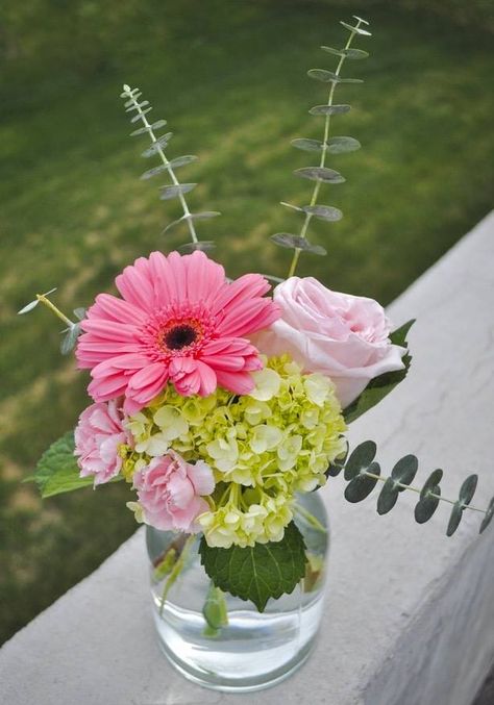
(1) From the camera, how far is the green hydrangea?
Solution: 63.2cm.
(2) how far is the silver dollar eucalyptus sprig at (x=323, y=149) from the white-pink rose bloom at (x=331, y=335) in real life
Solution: 12.3cm.
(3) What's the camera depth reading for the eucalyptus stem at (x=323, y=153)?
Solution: 73.6cm.
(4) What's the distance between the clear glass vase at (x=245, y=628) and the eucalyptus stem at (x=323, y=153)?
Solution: 26.5cm.
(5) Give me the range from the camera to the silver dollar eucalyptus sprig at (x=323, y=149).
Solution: 72.0cm.
